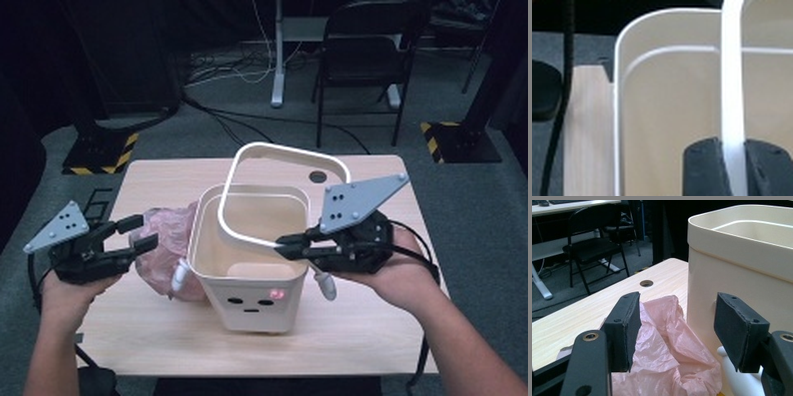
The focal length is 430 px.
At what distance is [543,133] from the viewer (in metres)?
1.361

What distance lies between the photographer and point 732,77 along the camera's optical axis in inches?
4.82

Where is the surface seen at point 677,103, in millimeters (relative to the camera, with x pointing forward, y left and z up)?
(253, -9, -4)

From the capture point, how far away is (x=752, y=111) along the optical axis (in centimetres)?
26.5

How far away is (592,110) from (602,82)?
0.183 feet

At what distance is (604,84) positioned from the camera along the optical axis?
612 millimetres

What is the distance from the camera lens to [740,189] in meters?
0.096

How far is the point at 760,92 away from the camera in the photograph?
10.07 inches

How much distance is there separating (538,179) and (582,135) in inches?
29.80

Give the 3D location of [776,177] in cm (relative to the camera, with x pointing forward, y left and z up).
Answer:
(8.4, -2.3, -1.6)

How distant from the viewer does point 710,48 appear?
235 mm

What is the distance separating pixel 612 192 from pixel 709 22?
0.313 metres

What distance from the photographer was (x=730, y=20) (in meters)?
0.139

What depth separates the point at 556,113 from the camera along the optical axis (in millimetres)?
508

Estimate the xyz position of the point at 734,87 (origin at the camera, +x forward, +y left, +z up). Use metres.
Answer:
(0.120, -0.020, 0.003)

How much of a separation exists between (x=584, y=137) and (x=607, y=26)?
965 millimetres
